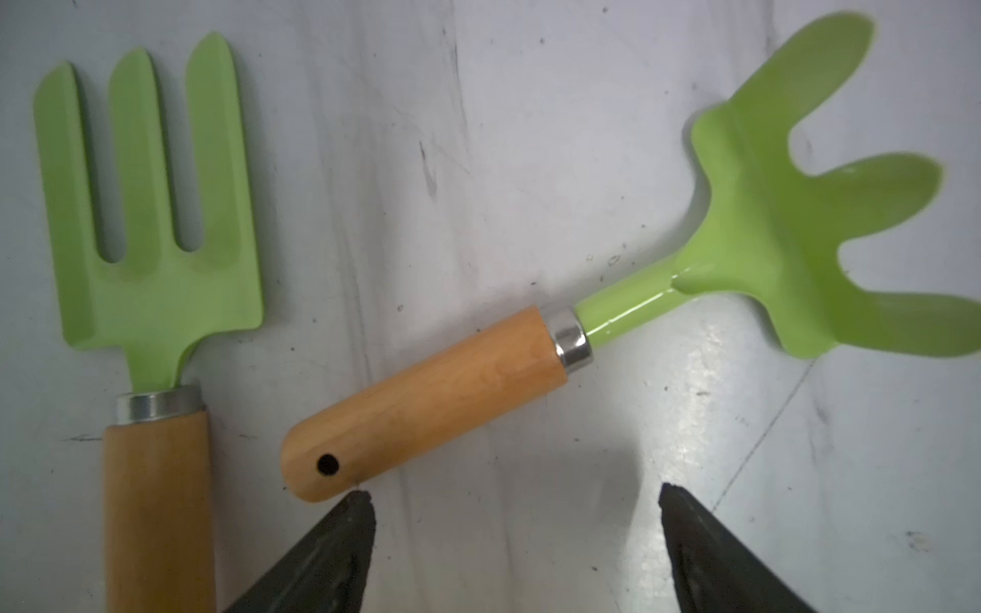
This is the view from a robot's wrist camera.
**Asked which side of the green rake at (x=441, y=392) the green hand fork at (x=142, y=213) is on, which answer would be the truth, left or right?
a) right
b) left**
b

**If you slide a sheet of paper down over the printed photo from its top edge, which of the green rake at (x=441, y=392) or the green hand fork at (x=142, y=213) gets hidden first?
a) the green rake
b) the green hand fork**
b

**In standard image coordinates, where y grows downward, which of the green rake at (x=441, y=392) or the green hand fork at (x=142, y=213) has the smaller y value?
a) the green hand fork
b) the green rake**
a

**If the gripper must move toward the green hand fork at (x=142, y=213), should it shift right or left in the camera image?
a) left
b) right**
a

